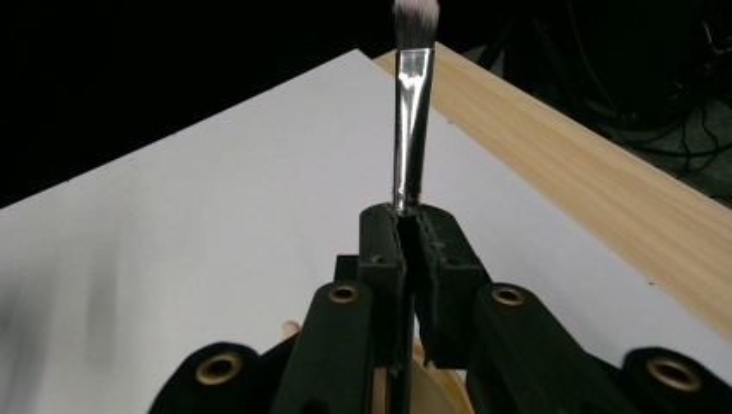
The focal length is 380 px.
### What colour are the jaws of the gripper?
The jaws of the gripper are black.

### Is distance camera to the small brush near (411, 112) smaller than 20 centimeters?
yes

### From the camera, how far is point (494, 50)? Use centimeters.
121.5 centimeters

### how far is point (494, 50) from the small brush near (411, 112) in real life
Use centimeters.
129.1 centimeters

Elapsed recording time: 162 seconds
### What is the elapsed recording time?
The elapsed recording time is 162 seconds.

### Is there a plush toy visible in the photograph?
No, there is no plush toy visible in the photograph.

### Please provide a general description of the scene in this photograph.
A dark mechanical gripper with brass-coloured ringed joints holds a paintbrush upright, with its bristles at the top of the view. Behind it lies a white surface with a light wooden strip along its right side. The background is mostly dark, with some cables visible at the right.

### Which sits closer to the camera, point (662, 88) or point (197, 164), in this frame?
point (197, 164)

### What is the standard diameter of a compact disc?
A standard compact disc has a diameter of 120 millimetres.

